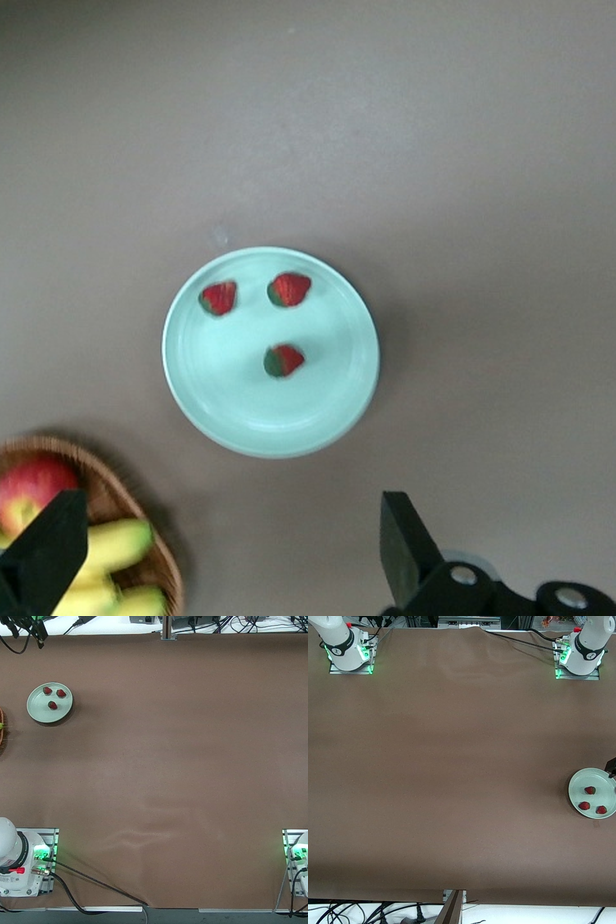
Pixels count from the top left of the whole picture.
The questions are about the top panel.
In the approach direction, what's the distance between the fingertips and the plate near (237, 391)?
about 0.312 m

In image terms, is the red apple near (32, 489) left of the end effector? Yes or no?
yes

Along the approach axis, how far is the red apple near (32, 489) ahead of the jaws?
about 0.290 m

